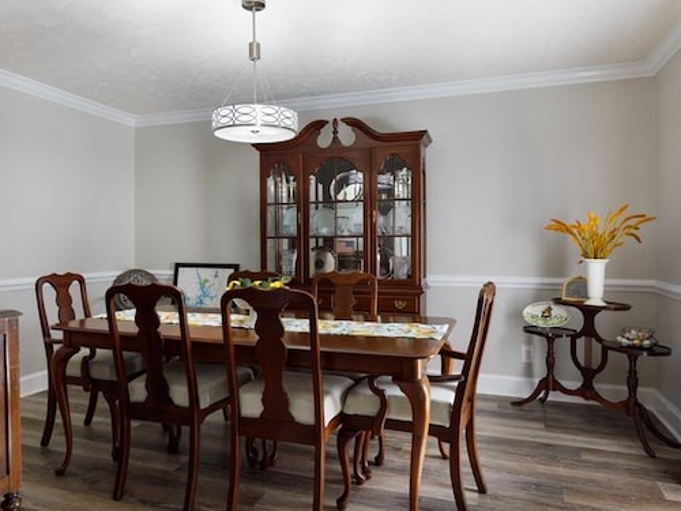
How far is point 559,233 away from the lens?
3.95 metres

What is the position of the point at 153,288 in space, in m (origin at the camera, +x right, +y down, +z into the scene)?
(-0.82, 0.14, 2.19)

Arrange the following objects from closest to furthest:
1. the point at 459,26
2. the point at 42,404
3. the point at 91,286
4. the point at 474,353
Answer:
the point at 474,353 < the point at 459,26 < the point at 42,404 < the point at 91,286

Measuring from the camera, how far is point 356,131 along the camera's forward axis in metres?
3.91

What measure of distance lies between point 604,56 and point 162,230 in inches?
155

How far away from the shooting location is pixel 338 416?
7.40ft

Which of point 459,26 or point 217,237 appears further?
point 217,237

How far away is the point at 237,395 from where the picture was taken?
220 cm

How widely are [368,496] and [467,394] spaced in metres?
0.69

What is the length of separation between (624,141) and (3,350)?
400cm

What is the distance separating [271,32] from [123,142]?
2527 mm

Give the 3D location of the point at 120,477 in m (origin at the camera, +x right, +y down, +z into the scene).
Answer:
(-1.03, 1.03, 2.34)

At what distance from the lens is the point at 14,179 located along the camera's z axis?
12.2 feet

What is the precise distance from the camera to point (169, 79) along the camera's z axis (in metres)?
3.79

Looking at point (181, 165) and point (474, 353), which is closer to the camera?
point (474, 353)

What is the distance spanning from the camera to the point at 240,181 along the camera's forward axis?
4672 millimetres

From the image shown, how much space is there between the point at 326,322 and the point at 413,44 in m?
1.82

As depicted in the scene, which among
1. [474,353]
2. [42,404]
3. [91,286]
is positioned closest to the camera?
[474,353]

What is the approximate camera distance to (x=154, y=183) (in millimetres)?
4925

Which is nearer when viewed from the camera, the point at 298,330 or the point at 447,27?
the point at 298,330

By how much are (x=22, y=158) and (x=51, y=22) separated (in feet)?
4.77

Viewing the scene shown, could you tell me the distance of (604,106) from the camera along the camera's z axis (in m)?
3.84

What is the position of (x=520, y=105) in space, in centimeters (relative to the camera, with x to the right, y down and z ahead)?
(137, -115, 399)
